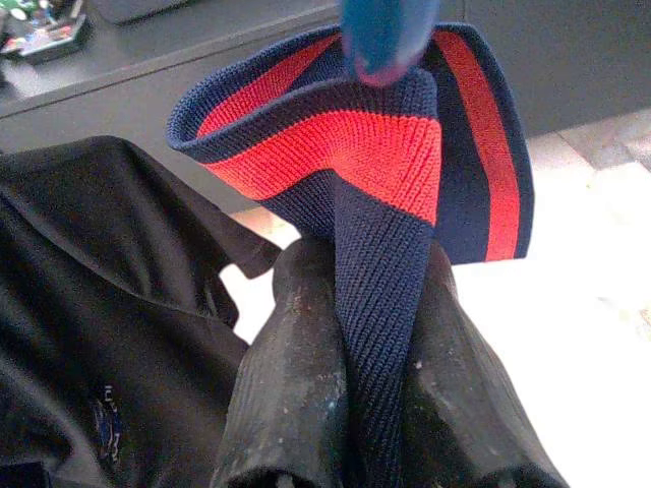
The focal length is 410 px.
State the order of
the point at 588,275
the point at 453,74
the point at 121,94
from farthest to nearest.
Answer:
the point at 588,275, the point at 121,94, the point at 453,74

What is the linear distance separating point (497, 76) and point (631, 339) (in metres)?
0.819

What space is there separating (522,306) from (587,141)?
0.477 meters

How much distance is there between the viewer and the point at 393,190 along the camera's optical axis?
0.061 meters

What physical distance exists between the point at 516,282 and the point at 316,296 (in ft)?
2.781

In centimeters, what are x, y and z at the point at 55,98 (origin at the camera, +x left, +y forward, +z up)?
(38.0, 57.2, 20.6)

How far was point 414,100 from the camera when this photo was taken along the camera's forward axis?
0.062 m

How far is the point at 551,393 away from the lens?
69.3 cm

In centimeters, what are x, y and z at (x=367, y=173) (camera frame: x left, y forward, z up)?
(-0.7, 6.3, 1.1)

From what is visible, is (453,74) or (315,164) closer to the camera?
(315,164)

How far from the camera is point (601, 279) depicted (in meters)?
0.785

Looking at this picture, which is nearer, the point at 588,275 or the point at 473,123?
the point at 473,123

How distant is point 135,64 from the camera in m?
0.540

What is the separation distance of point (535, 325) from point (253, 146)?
822 millimetres

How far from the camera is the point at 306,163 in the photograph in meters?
0.074

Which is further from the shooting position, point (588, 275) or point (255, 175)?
point (588, 275)

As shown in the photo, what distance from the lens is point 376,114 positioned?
0.062 meters

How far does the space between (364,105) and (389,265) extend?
2.5cm

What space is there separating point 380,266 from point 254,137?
3.1 centimetres

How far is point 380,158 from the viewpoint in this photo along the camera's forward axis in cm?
6.2

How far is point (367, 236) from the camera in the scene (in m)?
0.061

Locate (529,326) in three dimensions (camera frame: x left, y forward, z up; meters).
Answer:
(-0.385, 0.764, -0.156)

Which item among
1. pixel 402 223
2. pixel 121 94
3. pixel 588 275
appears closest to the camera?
pixel 402 223
